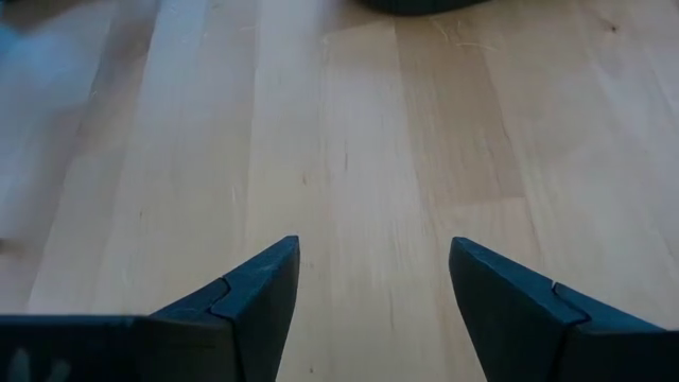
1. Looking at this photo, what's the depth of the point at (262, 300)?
The camera is separated from the point at (262, 300) by 0.072 m.
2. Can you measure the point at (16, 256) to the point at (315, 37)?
The distance of the point at (16, 256) from the point at (315, 37) is about 0.242 m.
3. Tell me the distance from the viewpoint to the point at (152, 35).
The range from the camera to the point at (152, 35) is 0.275 m.
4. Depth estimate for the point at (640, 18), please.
The scene depth at the point at (640, 18) is 0.177 m.
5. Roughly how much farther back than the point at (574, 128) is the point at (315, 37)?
The distance from the camera to the point at (315, 37) minus the distance to the point at (574, 128) comes out to 0.065 m.
